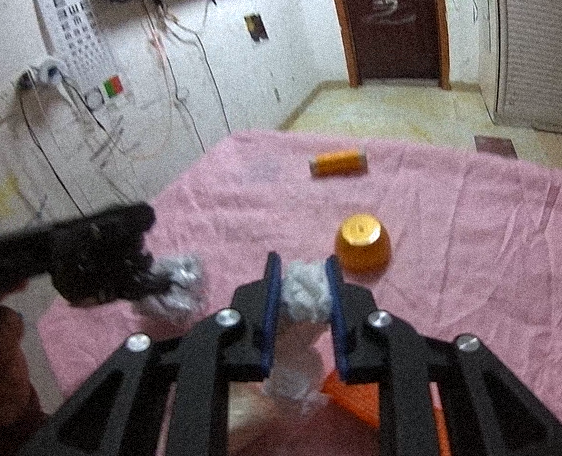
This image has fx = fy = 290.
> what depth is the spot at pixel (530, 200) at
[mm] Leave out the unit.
178
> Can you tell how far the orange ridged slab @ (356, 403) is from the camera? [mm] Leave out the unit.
117
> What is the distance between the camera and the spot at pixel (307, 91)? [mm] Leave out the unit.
2224
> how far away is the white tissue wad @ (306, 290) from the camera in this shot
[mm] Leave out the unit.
98
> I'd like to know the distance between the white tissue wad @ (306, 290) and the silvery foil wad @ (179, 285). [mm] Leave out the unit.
134
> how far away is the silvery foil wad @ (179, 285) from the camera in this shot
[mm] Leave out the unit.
201
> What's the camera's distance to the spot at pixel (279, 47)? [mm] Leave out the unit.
1761
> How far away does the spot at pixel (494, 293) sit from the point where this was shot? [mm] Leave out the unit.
148
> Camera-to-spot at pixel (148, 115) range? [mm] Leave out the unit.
1023
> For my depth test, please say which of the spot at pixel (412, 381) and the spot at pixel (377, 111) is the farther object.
spot at pixel (377, 111)
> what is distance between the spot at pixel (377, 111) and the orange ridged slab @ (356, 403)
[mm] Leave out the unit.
2137
